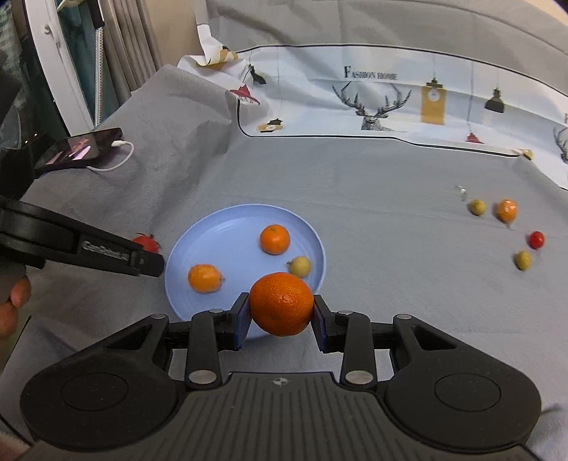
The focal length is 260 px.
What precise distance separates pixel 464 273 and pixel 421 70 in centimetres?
46.7

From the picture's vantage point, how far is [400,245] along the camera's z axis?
0.337 meters

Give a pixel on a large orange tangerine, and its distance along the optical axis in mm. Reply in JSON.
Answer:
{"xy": [281, 304], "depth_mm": 120}

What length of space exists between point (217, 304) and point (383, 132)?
1.558ft

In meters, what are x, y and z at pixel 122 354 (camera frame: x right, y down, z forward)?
(-0.046, 0.033, 0.060)

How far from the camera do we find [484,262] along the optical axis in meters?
0.295

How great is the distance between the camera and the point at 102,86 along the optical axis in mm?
539

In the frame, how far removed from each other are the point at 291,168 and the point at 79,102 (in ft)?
3.109

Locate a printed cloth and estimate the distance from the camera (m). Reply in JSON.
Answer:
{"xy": [391, 103], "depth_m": 0.537}

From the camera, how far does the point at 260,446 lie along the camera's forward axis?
3.7 centimetres

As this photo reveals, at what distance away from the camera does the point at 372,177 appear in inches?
17.01

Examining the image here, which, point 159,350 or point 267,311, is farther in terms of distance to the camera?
point 267,311

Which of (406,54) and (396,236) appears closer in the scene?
(396,236)

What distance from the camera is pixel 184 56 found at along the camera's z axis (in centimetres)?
44.1

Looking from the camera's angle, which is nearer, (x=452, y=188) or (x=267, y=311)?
(x=267, y=311)

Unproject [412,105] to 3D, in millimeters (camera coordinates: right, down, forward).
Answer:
(310, -316, 522)

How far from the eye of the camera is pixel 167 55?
80.0cm

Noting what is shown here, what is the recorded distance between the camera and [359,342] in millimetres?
75

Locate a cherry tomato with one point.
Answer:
(536, 239)

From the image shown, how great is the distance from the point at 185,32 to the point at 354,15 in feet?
2.121
